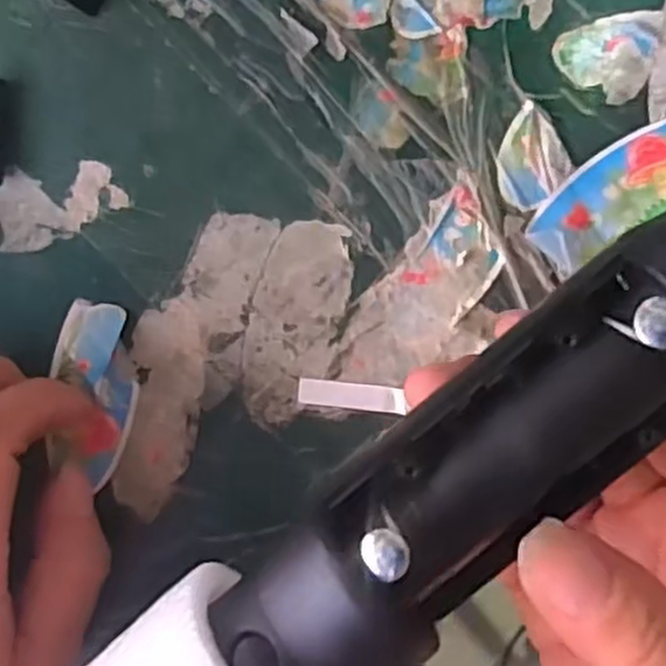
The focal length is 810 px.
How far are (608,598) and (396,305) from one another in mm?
108

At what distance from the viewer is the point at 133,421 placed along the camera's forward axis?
0.254m

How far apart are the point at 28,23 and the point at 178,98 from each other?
5.3 cm

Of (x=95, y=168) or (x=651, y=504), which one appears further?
(x=95, y=168)

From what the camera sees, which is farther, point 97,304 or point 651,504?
point 97,304

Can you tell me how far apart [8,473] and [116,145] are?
0.101 metres

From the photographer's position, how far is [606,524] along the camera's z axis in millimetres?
219

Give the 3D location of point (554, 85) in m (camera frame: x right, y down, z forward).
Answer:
(0.065, -0.073, 0.237)

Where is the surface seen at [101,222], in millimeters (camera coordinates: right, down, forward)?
(-73, -35, 247)

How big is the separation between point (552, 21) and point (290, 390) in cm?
13.6

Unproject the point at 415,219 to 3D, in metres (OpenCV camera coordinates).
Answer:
(0.025, -0.035, 0.242)

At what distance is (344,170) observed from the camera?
241mm

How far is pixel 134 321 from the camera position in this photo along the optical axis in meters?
0.250

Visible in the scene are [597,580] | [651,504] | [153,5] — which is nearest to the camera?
[597,580]

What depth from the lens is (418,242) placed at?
24.3cm

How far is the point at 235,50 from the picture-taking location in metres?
0.238

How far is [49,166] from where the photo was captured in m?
0.244

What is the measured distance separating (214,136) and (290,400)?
85 millimetres

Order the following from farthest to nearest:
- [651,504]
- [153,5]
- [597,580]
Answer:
[153,5]
[651,504]
[597,580]

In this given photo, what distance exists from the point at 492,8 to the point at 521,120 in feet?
0.113

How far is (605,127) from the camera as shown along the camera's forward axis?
23.8cm

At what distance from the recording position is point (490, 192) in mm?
239

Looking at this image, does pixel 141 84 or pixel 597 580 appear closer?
pixel 597 580
